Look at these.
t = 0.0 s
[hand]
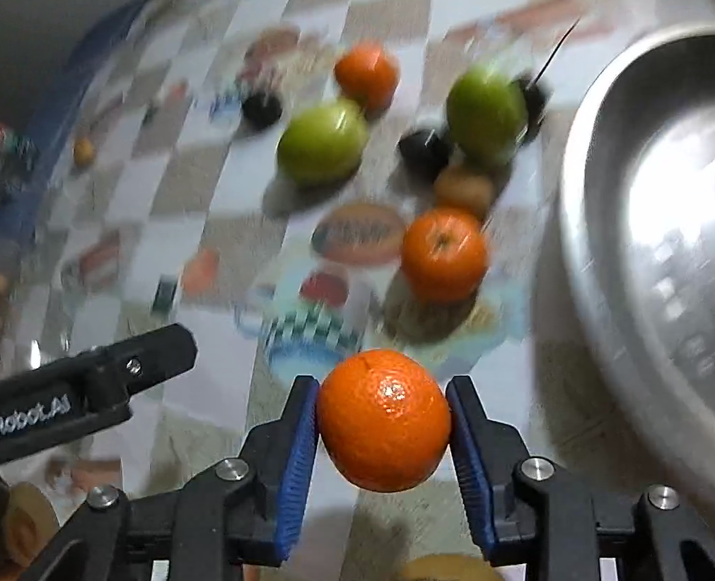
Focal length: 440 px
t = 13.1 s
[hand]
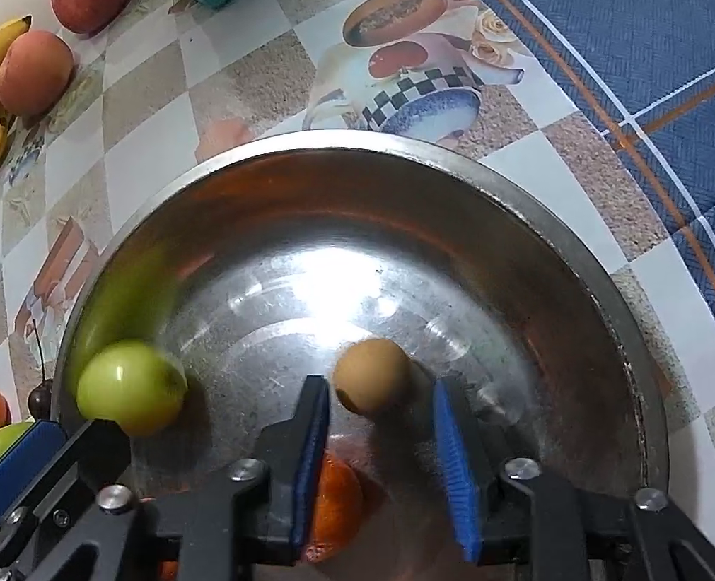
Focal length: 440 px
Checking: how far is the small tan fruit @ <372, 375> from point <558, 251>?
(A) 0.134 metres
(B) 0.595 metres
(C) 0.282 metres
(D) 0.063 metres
(D) 0.063 metres
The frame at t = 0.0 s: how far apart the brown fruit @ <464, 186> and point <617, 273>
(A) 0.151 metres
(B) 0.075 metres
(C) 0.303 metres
(B) 0.075 metres
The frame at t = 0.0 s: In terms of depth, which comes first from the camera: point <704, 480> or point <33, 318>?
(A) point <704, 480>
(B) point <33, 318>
(A) point <704, 480>
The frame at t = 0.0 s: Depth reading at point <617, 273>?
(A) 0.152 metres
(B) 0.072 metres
(A) 0.152 metres
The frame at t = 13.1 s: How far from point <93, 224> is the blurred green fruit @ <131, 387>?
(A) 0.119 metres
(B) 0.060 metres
(A) 0.119 metres
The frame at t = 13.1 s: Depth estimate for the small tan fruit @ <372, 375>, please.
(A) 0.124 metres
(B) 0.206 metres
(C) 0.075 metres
(A) 0.124 metres
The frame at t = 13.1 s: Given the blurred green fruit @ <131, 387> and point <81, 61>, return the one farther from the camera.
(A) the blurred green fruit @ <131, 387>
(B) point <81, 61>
(B) point <81, 61>
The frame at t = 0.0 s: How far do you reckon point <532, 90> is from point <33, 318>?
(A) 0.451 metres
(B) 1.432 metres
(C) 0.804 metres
(A) 0.451 metres
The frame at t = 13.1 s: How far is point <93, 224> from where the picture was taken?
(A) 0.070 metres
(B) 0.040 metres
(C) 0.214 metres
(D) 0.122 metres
(C) 0.214 metres
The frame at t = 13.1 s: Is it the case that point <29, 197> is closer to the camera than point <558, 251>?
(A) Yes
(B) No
(B) No
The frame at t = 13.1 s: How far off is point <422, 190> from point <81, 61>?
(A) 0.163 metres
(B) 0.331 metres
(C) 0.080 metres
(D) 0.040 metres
(B) 0.331 metres
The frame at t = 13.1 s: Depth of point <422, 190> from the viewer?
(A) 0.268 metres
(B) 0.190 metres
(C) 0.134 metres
(C) 0.134 metres
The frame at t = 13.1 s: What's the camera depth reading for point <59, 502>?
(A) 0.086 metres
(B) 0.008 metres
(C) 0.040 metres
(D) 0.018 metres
(A) 0.086 metres
